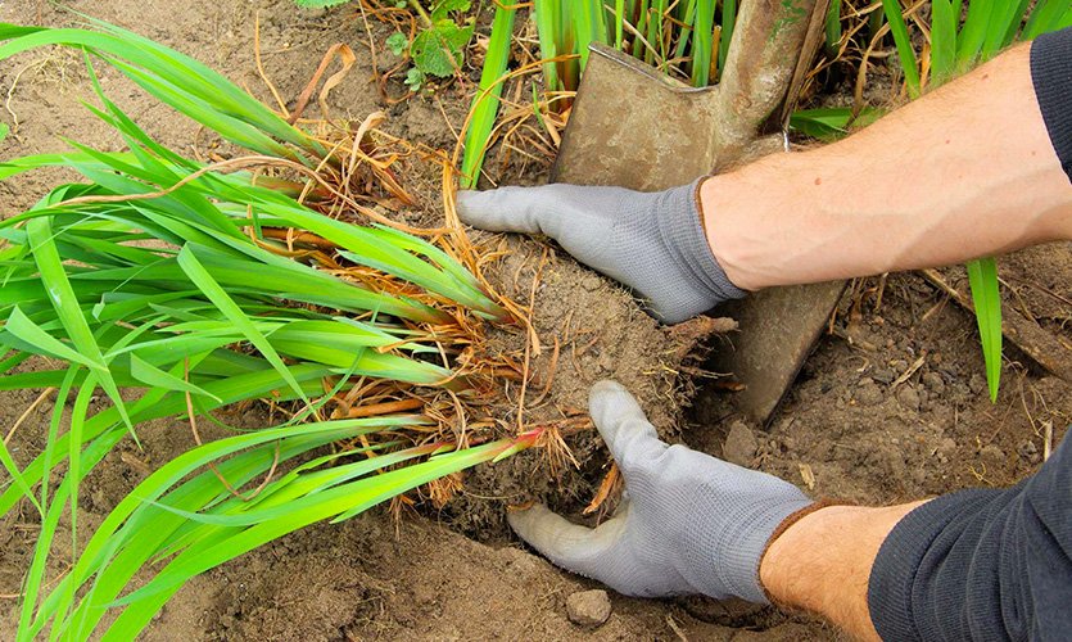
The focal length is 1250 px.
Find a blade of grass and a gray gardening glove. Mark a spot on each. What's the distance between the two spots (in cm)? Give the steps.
Blade of grass: at (987, 317), depth ≈ 75.6 cm
Gray gardening glove: at (666, 515), depth ≈ 75.6 cm
Offset in the image plane ≈ 22.8 cm
Depth offset = 75.6 - 75.6 = 0.0 cm
Distance = √(offset in the image plane² + depth offset²) = √(22.8² + 0.0²) = 22.8 cm
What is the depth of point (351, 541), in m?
0.797
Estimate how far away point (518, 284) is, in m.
0.812
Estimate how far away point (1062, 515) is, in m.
0.549
